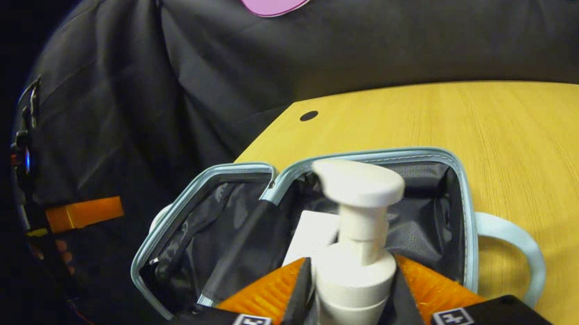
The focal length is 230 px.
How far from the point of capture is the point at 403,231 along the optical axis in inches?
8.63

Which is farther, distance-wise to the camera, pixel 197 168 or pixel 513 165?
pixel 197 168

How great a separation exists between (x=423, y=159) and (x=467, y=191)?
0.079 metres

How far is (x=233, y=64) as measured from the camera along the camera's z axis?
2.285ft

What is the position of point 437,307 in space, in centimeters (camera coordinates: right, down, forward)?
(5.9, 7.4, 6.1)

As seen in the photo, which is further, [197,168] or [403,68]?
[197,168]

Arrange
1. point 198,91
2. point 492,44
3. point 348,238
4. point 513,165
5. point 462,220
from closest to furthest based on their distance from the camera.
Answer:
point 348,238 → point 462,220 → point 513,165 → point 492,44 → point 198,91

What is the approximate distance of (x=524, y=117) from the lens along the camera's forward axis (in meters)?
0.257

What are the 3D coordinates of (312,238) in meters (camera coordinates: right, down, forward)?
(0.024, 0.104, 0.256)

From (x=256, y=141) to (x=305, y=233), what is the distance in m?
0.412

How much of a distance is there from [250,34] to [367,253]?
74.0 cm

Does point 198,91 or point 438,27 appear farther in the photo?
point 198,91

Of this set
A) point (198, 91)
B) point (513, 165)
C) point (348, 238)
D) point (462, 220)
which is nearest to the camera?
point (348, 238)

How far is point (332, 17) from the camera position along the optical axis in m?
0.475

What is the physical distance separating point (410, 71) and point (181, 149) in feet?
2.767

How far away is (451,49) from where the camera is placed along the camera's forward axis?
0.410 meters

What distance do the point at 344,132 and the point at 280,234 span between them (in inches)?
12.08

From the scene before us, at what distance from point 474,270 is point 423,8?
0.637 m

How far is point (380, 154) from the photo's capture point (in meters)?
0.258

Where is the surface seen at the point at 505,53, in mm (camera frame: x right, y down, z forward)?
(563, -366, 320)

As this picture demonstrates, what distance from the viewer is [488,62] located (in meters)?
0.372

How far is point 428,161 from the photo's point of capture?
0.226 m

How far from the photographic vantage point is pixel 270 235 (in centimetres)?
26.1
